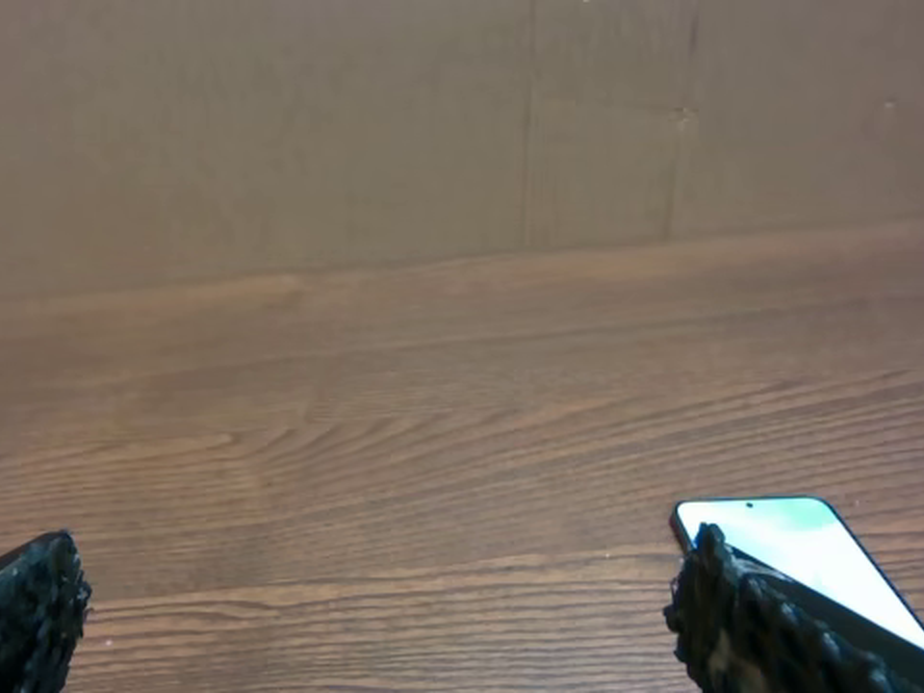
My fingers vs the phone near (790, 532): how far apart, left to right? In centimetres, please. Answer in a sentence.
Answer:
Measured left/right from the fingertips, the phone near (790, 532) sits 18.6 cm right.
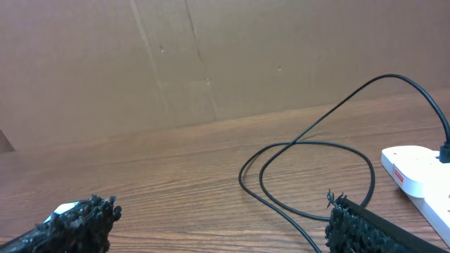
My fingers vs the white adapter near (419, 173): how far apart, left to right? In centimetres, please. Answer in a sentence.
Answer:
Measured left/right from the fingertips, the white adapter near (419, 173) sits 22.9 cm right.
